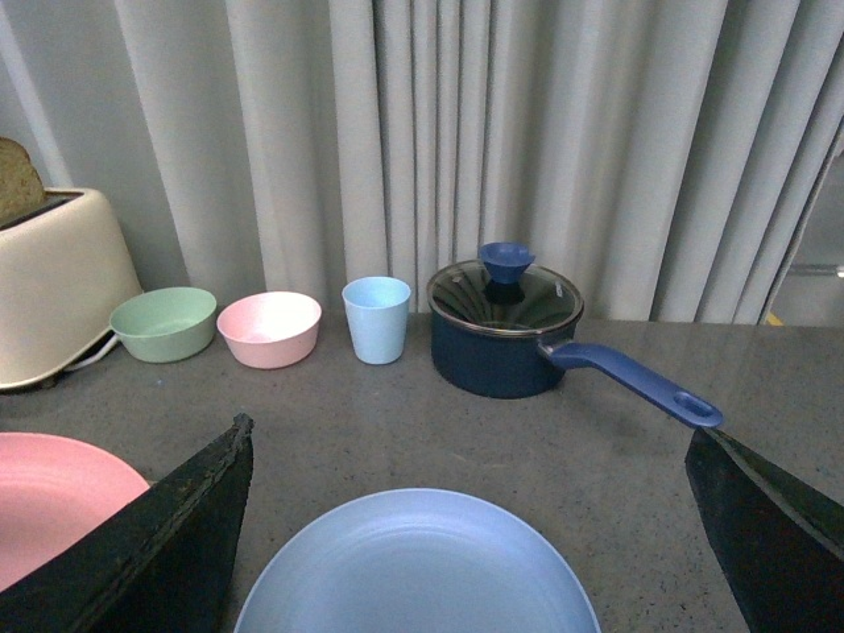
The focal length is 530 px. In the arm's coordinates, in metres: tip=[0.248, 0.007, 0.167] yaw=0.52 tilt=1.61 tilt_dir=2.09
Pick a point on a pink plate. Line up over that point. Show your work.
Pink plate: pixel (62, 484)
Going straight down, the gripper lands: below the image
Gap right in the image ~ -0.298 m
Gap up in the image ~ 0.222 m
Image right, in the arm's axes = (cos(yaw), sin(yaw)) = (cos(0.52), sin(0.52)) = (0.868, 0.497)
Image up, in the arm's axes = (-sin(yaw), cos(yaw)) = (-0.497, 0.868)
Move = gap right * image right + gap up * image up = -0.298 * (0.868, 0.497) + 0.222 * (-0.497, 0.868) = (-0.369, 0.045) m
New position = tip + move = (0.248, 0.007) + (-0.369, 0.045) = (-0.121, 0.052) m
Distance to move = sqrt((-0.369)**2 + 0.045**2) = 0.372 m
Lined up before the move (within 0.02 m)? 0.372 >= 0.02, so no
